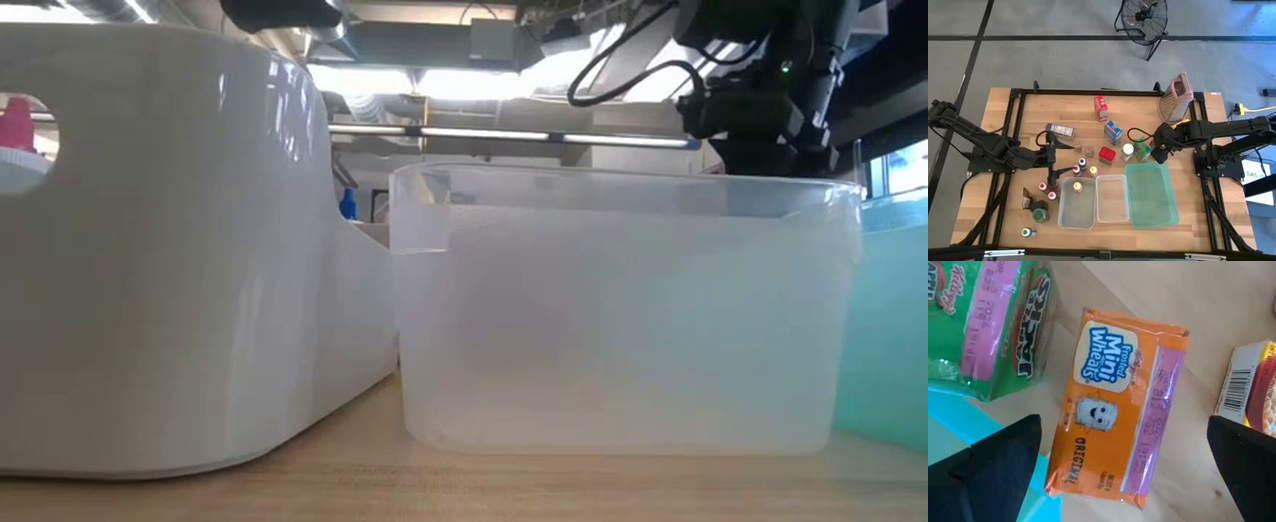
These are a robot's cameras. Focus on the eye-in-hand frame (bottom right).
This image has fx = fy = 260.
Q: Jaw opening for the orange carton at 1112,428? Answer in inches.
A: My estimate is 1.5 inches.
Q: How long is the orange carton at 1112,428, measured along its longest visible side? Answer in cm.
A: Estimated 6.5 centimetres.
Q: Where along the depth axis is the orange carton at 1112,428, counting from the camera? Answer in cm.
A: I'd say 9.1 centimetres.
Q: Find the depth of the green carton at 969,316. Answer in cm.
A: Looks like 8.6 centimetres.
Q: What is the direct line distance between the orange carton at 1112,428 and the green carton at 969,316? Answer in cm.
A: The distance is about 6.2 centimetres.
